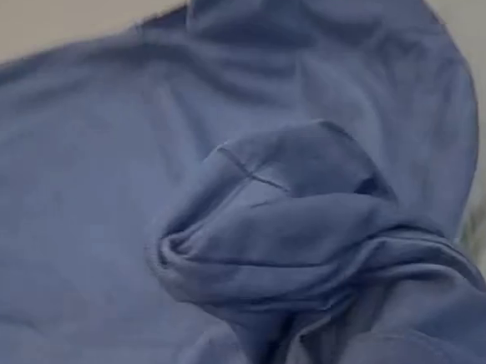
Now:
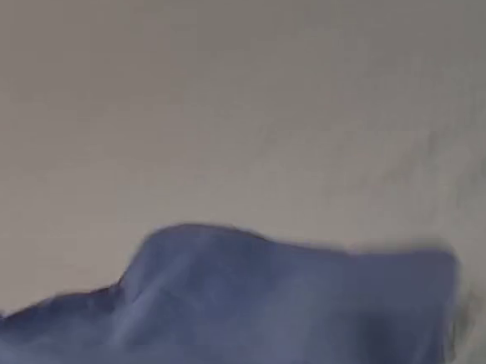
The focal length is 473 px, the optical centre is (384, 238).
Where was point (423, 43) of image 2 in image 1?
out of view
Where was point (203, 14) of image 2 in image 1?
out of view
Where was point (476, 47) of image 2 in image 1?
out of view
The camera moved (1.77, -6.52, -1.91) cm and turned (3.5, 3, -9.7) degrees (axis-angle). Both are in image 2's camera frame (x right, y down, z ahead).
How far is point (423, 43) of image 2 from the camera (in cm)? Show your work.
In image 1: out of view, so can't triangulate
Depth by eye: about 41.7 cm
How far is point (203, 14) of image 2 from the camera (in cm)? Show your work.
In image 1: out of view, so can't triangulate
Depth by eye: about 41.5 cm
